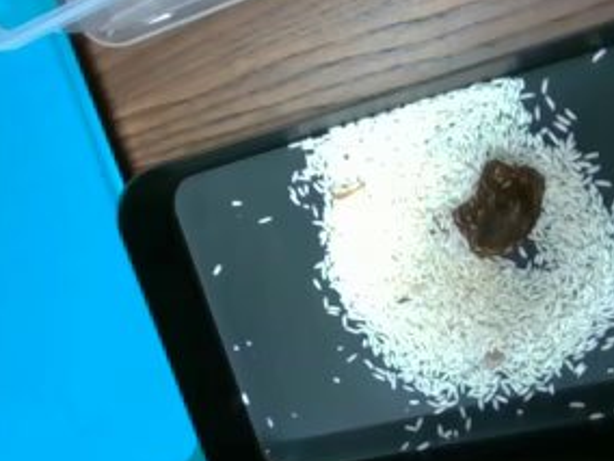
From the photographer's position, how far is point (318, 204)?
1.094 ft

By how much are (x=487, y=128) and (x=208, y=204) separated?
136 millimetres

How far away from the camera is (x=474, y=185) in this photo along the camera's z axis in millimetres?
313

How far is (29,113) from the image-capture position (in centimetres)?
35.7

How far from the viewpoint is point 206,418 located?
0.347 meters

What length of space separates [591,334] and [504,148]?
0.312 feet

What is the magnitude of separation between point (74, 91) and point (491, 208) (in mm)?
206

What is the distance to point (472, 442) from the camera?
0.343 m

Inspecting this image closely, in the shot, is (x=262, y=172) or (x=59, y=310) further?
(x=59, y=310)

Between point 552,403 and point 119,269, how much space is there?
226 mm

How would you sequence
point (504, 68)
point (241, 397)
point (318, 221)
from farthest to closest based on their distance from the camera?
point (241, 397) → point (318, 221) → point (504, 68)

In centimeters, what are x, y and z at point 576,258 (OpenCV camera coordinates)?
(12.1, 1.3, 31.2)

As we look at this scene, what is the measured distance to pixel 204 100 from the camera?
1.109ft

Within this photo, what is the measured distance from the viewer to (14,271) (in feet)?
1.244

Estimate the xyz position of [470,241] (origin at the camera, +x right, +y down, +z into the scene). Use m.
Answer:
(0.073, 0.005, 0.312)

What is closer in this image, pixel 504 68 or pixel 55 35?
pixel 504 68

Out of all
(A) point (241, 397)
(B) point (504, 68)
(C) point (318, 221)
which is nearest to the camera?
(B) point (504, 68)

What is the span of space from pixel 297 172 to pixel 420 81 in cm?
6.9

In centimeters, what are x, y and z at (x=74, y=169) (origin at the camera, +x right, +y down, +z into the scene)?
(-11.7, -3.0, 35.8)

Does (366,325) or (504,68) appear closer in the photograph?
(504,68)

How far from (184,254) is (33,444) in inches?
6.23

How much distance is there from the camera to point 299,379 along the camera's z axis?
1.170 ft

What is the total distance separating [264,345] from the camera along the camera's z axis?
35.6 centimetres
